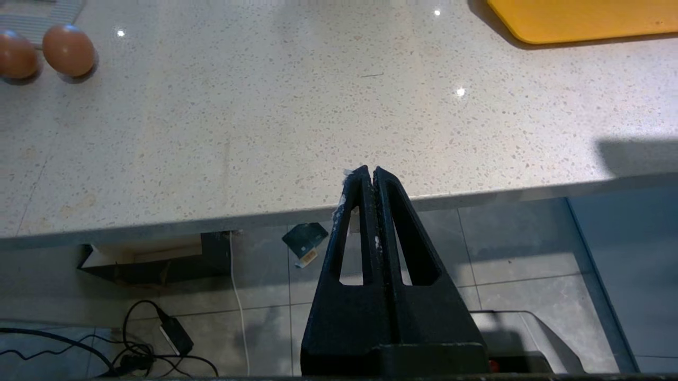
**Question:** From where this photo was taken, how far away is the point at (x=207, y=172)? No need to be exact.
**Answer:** Relative to the camera, the point at (x=207, y=172) sits at a depth of 33 centimetres.

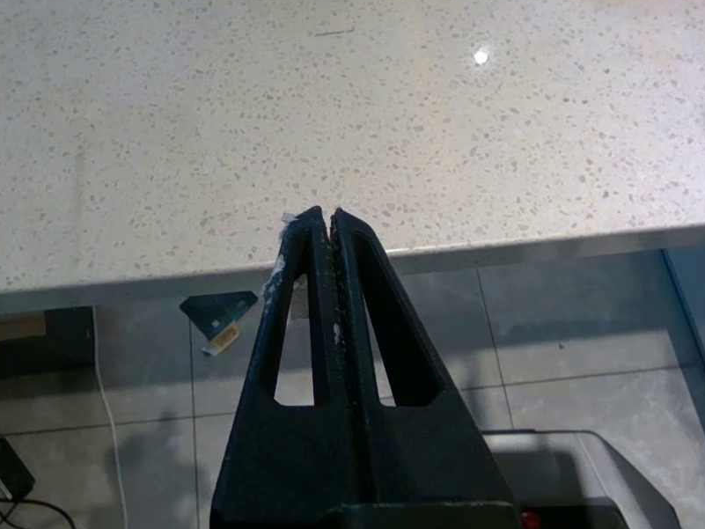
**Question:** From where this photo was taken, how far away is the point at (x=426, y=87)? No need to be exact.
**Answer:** Relative to the camera, the point at (x=426, y=87) sits at a depth of 35 centimetres.

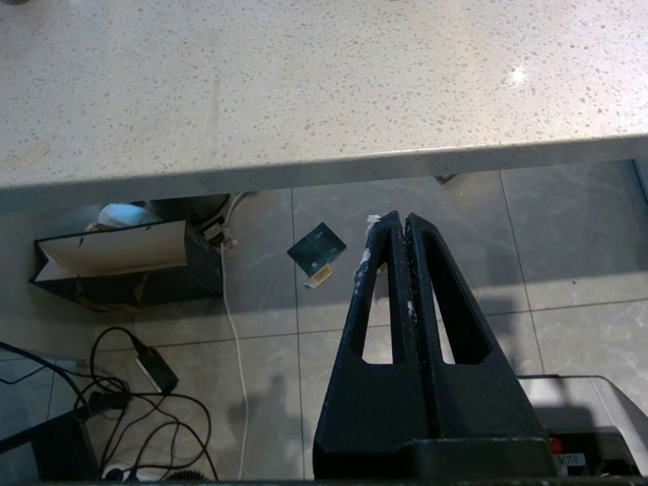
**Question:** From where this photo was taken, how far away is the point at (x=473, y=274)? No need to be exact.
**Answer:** Relative to the camera, the point at (x=473, y=274) sits at a depth of 111 centimetres.

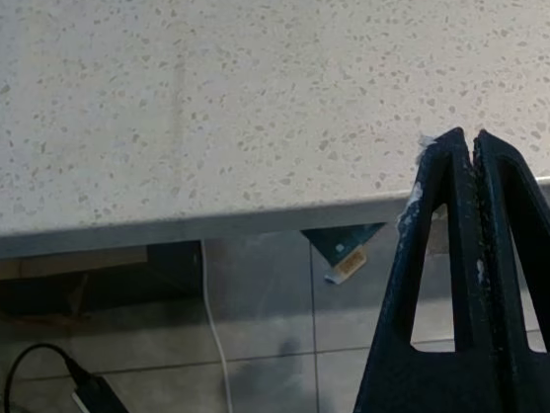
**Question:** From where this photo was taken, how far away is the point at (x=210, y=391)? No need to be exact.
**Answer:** Relative to the camera, the point at (x=210, y=391) sits at a depth of 109 centimetres.

